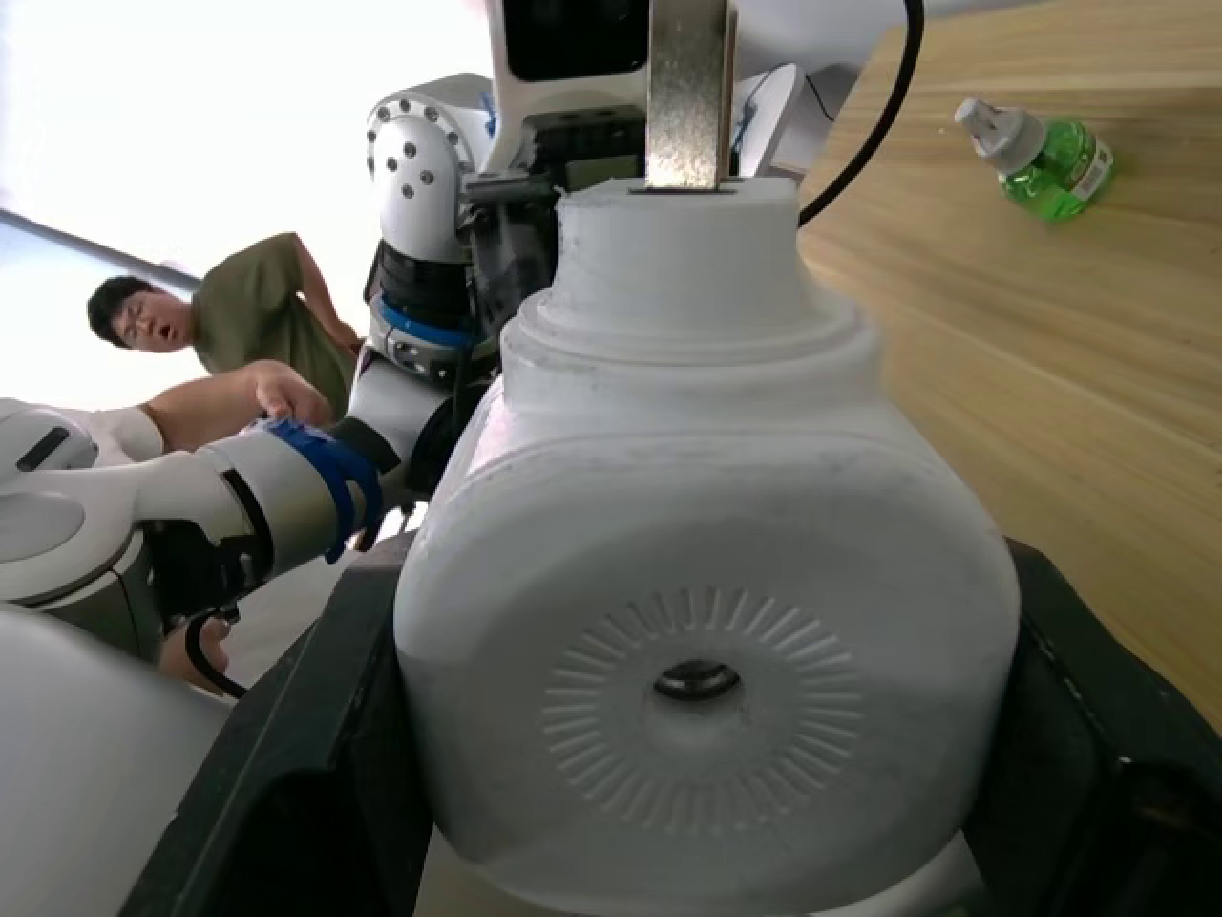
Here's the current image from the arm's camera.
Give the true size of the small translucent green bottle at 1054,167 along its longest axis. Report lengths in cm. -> 7.9 centimeters
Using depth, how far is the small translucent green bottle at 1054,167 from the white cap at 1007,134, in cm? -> 3.0 centimeters
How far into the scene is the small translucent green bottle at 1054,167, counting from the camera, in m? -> 0.358 meters
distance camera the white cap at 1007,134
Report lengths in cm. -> 35.2 centimeters
